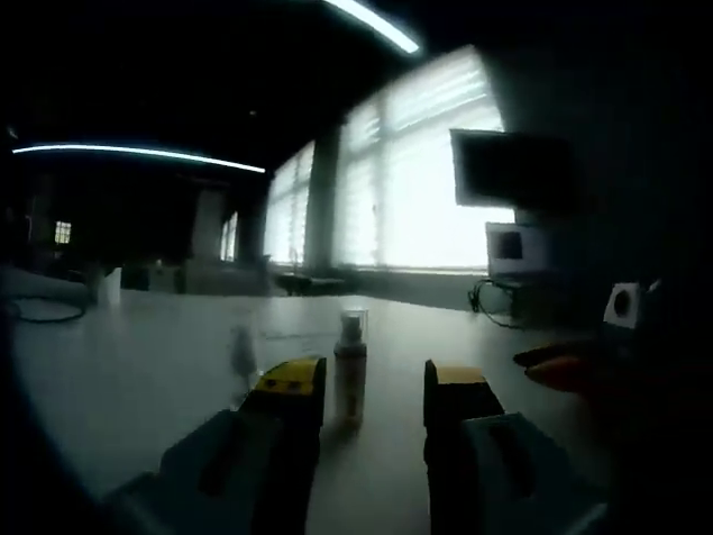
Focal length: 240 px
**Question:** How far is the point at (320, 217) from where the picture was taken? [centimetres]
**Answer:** 268.8 centimetres

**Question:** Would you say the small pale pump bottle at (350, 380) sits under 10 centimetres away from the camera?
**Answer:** No

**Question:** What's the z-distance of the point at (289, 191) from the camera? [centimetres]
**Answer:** 347.8 centimetres

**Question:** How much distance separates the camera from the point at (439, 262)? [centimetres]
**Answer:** 151.8 centimetres

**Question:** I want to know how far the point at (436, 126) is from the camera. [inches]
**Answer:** 60.7 inches

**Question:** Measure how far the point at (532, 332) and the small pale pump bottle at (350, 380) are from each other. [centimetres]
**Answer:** 58.0 centimetres

